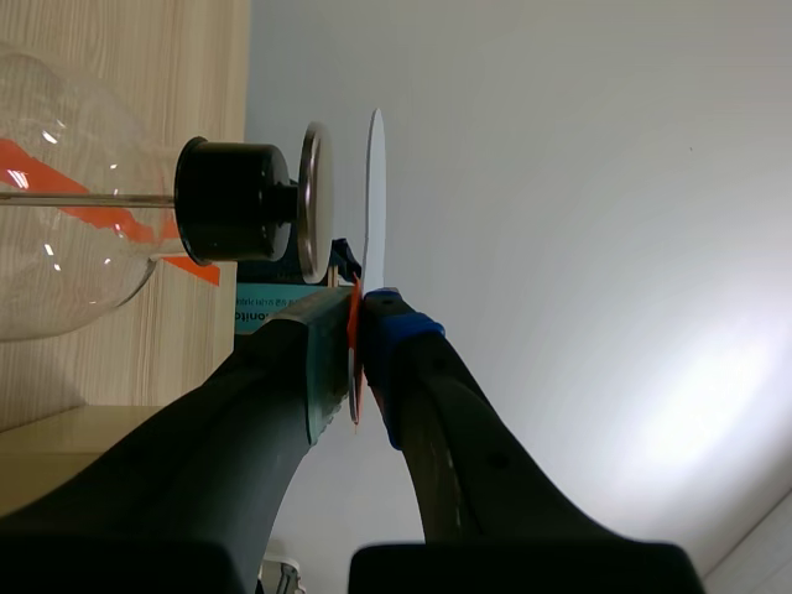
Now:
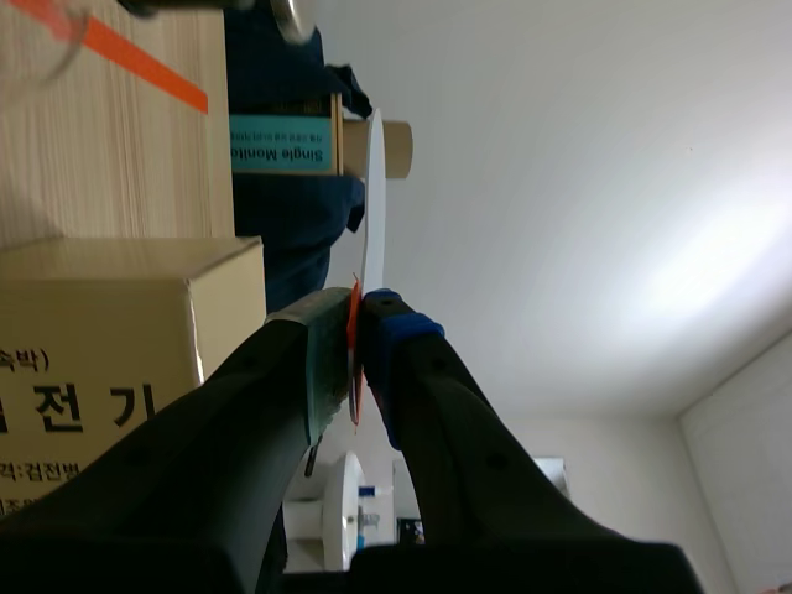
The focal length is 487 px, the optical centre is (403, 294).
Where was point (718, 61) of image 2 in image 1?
[668, 233]
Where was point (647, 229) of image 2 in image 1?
[630, 381]
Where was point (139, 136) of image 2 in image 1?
[159, 311]
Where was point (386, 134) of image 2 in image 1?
hidden
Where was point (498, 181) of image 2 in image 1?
[482, 337]
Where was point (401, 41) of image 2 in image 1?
[390, 217]
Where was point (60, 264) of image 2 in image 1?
[88, 434]
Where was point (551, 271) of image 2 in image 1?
[540, 424]
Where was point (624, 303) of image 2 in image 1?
[618, 456]
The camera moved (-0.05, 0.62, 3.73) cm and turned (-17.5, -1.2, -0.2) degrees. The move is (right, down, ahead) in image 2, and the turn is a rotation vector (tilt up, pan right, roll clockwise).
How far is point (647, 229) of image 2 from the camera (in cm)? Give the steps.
In image 1: (630, 381)
Lens distortion: small
Corrected for the turn = (630, 381) rotated by (17.5, 1.2, 0.2) degrees = (641, 232)
Disparity in x = 641 - 647 = -6 px, too small to triangulate
Depth: about 132.2 cm
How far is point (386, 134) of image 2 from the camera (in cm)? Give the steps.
In image 1: hidden, so can't triangulate
Depth: about 64.8 cm
